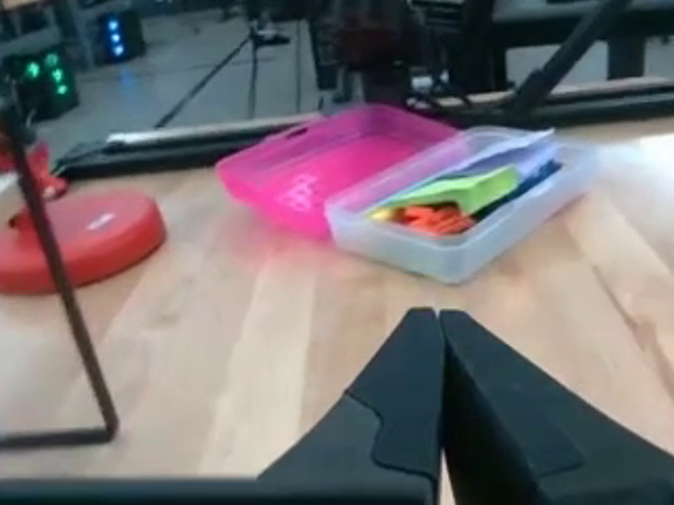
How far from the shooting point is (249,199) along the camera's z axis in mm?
569

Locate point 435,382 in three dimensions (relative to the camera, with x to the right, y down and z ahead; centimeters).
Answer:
(1.2, 1.5, 7.9)

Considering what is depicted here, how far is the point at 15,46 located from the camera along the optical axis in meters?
4.58

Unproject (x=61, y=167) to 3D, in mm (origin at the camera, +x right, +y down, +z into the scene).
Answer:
(-304, -94, 763)

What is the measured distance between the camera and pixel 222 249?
555 millimetres

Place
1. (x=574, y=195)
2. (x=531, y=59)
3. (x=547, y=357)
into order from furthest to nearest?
(x=531, y=59) → (x=574, y=195) → (x=547, y=357)

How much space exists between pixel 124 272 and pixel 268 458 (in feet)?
0.87

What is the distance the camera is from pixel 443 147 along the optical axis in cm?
59.2

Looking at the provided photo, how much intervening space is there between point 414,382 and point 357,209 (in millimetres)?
452

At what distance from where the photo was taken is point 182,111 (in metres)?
4.17

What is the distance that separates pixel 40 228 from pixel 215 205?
0.34 meters

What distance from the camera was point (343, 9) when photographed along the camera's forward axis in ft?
1.65

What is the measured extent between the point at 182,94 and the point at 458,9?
4.10 meters

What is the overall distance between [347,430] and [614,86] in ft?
2.68

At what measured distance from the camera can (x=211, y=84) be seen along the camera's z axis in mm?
4452

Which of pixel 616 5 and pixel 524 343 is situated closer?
pixel 524 343

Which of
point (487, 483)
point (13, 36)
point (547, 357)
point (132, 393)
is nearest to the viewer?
point (487, 483)

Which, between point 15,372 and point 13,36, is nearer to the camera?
point 15,372

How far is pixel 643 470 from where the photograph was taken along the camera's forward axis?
2.28 inches

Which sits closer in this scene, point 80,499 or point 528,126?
point 80,499

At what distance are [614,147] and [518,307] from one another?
1.011 ft

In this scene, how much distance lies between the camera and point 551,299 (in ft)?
1.37

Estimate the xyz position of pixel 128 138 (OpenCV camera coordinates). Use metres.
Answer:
(-0.254, -0.140, 0.839)
